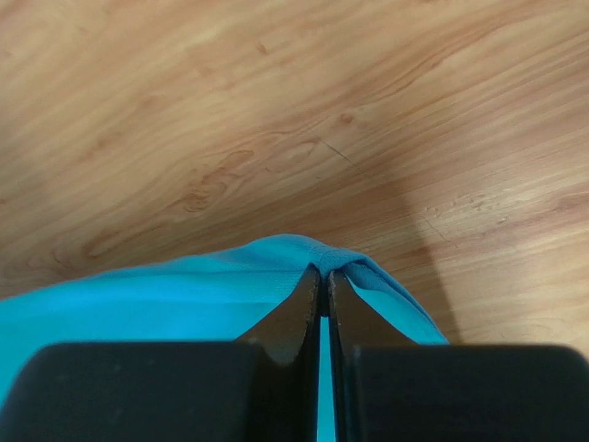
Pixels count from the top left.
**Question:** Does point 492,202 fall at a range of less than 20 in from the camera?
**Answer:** yes

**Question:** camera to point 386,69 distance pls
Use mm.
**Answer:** 271

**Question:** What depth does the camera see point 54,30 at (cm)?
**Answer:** 36.4

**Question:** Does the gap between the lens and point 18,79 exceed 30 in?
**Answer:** no

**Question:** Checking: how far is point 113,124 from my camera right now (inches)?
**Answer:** 14.2

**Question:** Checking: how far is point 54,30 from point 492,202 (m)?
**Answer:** 0.394

